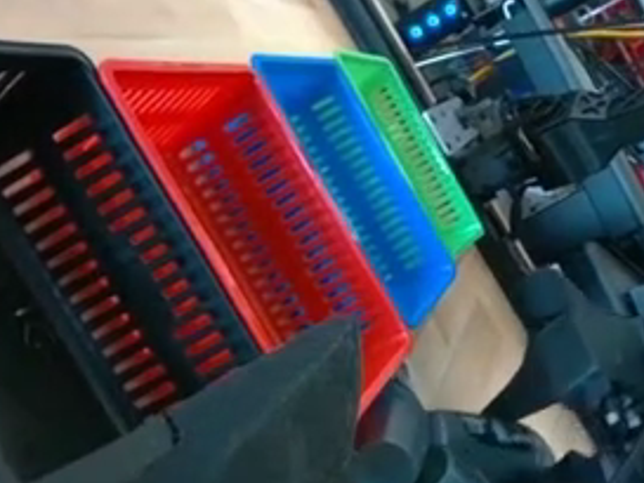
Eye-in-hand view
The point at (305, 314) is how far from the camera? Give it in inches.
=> Close to 15.5 inches.
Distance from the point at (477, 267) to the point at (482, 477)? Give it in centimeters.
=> About 38.7 centimeters.
